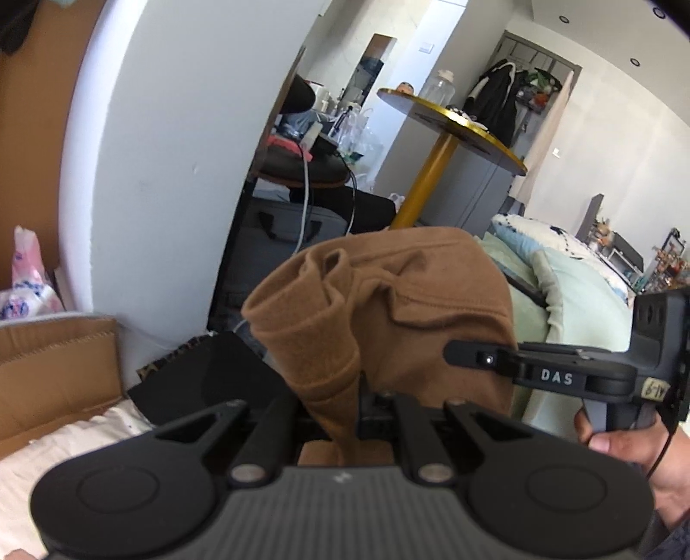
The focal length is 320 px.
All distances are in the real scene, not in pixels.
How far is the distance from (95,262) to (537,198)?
2441mm

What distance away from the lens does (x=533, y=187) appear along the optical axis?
1.899 m

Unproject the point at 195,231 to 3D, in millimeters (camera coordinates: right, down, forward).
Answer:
(-230, -114, 458)

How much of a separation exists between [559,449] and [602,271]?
72.2 cm

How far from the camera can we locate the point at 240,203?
66.7 cm

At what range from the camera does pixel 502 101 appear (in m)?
1.733

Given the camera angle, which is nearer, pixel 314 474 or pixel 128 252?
pixel 314 474

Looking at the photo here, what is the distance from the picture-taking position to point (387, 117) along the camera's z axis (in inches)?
79.79

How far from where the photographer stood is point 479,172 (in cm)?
220.5

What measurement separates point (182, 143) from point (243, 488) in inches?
16.66

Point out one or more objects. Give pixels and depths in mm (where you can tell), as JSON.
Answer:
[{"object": "bed", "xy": [573, 301], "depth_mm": 352}, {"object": "round gold-legged table", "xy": [448, 125]}]

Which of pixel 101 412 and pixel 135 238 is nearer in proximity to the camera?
pixel 135 238

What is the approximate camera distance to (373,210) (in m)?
1.235

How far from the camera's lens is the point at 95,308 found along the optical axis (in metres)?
0.376

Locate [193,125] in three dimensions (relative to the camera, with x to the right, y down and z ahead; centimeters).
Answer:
(-19.2, -23.2, 33.8)

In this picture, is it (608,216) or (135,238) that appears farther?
(608,216)

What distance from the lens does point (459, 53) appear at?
1480 mm

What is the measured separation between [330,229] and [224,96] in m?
0.588
